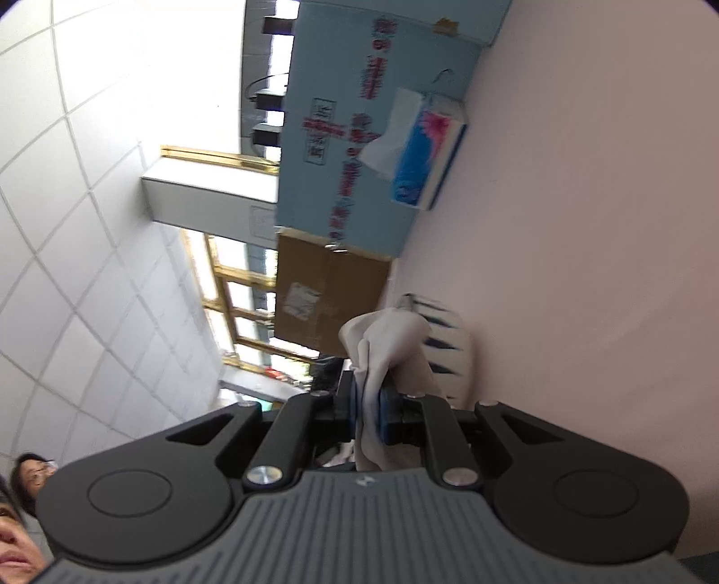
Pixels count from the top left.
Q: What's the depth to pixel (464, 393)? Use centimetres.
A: Roughly 18.8 cm.
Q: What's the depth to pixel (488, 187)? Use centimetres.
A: Roughly 26.6 cm.
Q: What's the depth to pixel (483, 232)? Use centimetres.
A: Roughly 25.8 cm.
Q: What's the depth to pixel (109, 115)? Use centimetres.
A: Roughly 159.1 cm.
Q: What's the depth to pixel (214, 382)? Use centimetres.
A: Roughly 510.4 cm.
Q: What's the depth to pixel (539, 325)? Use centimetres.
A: Roughly 14.8 cm.
